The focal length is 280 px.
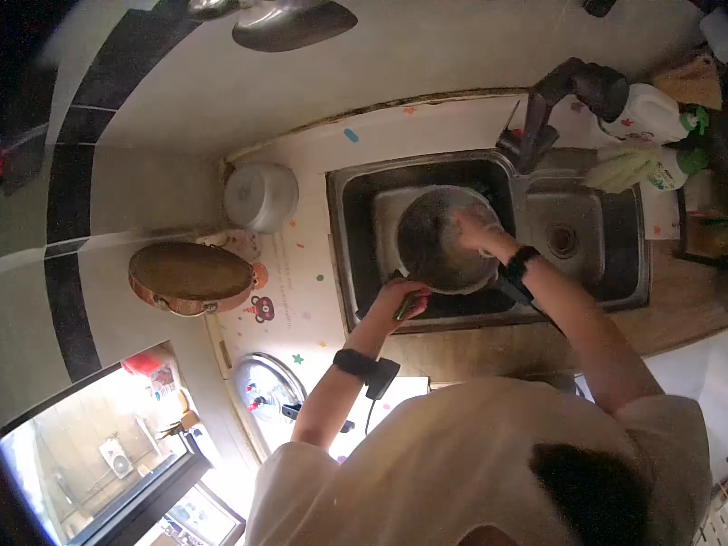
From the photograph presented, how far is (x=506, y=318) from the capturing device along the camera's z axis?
49.5 cm

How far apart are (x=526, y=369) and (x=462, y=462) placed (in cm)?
38.0

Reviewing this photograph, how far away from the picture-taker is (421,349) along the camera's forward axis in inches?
21.66

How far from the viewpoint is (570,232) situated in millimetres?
623

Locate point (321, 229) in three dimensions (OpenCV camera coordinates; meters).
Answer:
(-0.092, -0.093, 0.593)

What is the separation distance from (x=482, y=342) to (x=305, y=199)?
1.565 ft

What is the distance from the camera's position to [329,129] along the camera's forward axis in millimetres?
543

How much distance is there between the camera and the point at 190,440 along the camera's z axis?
63.4 cm

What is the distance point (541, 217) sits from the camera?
2.147 ft

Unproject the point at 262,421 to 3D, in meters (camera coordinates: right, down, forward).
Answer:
(-0.330, 0.455, 0.750)

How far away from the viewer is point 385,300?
1.559 feet

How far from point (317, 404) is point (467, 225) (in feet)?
1.308

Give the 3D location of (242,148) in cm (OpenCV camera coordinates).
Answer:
(-29.9, -29.8, 58.4)

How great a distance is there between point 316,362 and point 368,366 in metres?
0.263

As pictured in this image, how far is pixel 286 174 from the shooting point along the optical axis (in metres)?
0.575

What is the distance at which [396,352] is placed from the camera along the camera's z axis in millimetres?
572
